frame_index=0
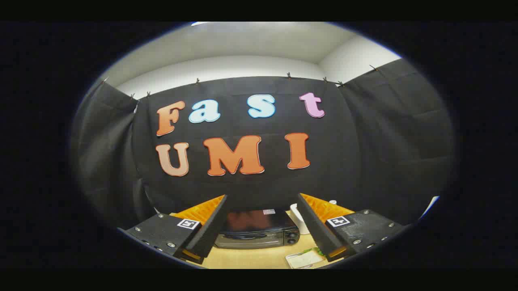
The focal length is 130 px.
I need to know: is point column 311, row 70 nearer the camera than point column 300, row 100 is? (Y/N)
N
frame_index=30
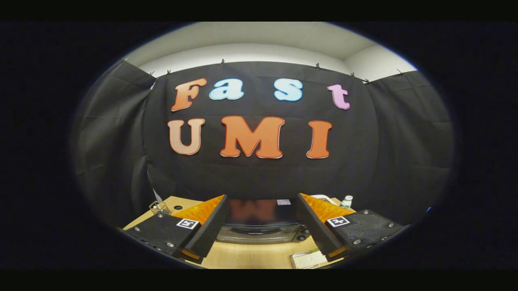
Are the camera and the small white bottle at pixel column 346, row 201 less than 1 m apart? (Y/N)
Y
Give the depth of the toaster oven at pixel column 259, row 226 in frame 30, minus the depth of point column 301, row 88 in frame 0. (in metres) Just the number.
-0.437
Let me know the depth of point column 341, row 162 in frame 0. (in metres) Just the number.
0.786
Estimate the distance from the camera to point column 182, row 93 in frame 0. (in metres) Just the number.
0.735
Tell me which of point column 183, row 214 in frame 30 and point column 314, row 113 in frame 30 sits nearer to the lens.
point column 183, row 214 in frame 30
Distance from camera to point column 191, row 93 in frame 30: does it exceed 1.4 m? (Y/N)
N
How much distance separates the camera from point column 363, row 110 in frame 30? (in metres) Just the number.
0.711
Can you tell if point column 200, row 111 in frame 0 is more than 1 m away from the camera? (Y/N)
N
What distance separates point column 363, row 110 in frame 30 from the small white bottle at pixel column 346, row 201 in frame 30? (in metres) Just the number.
0.731
